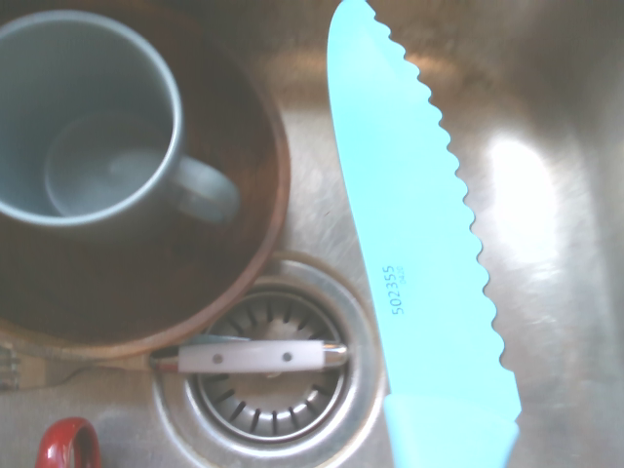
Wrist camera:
Is the surface at column 242, row 162 less than 100 mm out from the lens?
Answer: Nope
the surface at column 584, row 55 further than 160 mm from cam
Answer: Yep
What's the camera's distance to the surface at column 109, row 391 (mm)? Use a full sentence.
Answer: From the viewpoint of this photo, the surface at column 109, row 391 is 301 mm away.
Range to the surface at column 326, row 427 (mm)? Use a full sentence.
Answer: By my estimate, the surface at column 326, row 427 is 308 mm from the camera.
Find the distance between the surface at column 126, row 279 and the camera. (in mm) Use a full sentence.
Answer: The scene depth at the surface at column 126, row 279 is 310 mm.
Say the depth of the surface at column 67, row 326. (in mm) Use a full sentence.
Answer: The camera's distance to the surface at column 67, row 326 comes out to 282 mm.
